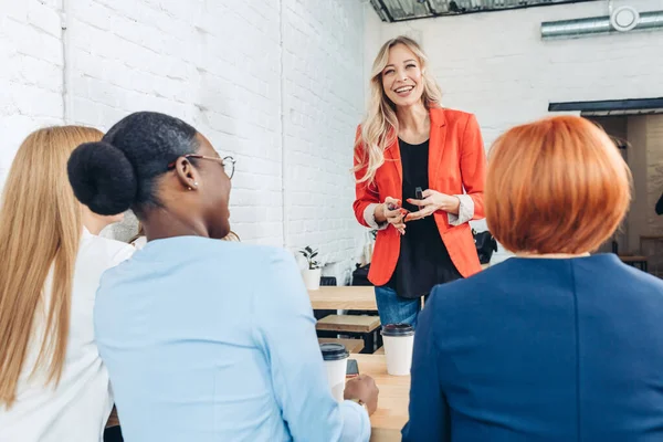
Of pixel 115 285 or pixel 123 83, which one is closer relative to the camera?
pixel 115 285

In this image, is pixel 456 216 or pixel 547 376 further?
pixel 456 216

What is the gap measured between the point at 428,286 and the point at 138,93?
56.0 inches

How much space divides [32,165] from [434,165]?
123 centimetres

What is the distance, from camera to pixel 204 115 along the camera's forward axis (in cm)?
284

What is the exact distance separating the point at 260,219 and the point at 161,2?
1.34 meters

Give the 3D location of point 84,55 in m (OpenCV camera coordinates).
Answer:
(-0.90, -0.60, 2.07)

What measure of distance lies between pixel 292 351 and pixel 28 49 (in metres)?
1.51

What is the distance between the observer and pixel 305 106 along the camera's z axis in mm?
4172

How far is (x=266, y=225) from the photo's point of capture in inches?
137

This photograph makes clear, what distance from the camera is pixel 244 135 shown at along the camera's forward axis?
3.24m

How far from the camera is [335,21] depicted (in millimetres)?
4855

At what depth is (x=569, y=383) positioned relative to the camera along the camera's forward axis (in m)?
0.77

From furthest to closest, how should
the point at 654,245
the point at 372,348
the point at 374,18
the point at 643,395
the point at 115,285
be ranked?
the point at 654,245, the point at 374,18, the point at 372,348, the point at 115,285, the point at 643,395

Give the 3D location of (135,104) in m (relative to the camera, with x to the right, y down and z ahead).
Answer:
(-0.81, -0.48, 2.36)

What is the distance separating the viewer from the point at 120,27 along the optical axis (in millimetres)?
2258

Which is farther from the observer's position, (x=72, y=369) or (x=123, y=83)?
(x=123, y=83)

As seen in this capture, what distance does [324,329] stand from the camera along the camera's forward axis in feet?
11.9

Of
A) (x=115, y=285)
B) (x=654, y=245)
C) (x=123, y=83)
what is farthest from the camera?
(x=654, y=245)

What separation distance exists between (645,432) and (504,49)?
5.54 meters

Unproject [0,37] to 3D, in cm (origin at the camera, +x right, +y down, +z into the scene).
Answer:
(-100, -55, 172)

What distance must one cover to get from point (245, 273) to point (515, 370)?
417 millimetres

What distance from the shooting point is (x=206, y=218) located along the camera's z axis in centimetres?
100
